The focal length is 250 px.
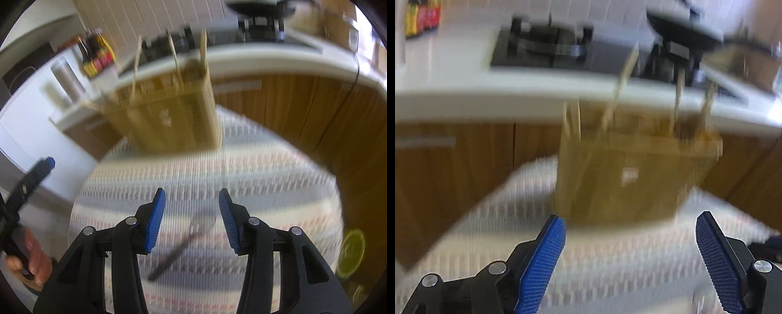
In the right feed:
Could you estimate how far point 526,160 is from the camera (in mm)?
457

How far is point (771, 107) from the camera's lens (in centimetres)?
75.6

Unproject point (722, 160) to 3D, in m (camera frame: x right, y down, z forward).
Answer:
(0.403, 0.012, 0.676)

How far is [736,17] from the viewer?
96.6 cm

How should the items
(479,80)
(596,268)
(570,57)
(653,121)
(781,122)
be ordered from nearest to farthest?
(596,268) < (653,121) < (479,80) < (570,57) < (781,122)

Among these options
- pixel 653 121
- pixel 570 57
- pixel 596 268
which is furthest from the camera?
pixel 570 57

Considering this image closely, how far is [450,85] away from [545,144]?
0.202 metres

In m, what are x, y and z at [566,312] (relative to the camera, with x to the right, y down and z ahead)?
(-0.031, 0.164, 0.228)

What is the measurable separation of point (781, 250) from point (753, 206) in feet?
3.443

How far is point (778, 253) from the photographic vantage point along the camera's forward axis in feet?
0.510

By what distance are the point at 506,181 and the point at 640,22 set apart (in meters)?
0.829

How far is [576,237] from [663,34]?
0.645 m

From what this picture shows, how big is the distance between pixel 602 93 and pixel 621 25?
65.9 centimetres

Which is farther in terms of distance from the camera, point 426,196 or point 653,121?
point 426,196

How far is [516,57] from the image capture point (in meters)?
0.466

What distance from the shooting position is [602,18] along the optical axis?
2.826ft

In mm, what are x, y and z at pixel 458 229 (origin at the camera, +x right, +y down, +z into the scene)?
(-168, 90, 278)

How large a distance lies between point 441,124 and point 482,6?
60.5 centimetres

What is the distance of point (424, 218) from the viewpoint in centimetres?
46.5

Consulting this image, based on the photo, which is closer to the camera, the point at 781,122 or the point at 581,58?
the point at 581,58

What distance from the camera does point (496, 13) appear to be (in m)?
0.738

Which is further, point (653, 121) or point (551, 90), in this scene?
point (551, 90)

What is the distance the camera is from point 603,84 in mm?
443
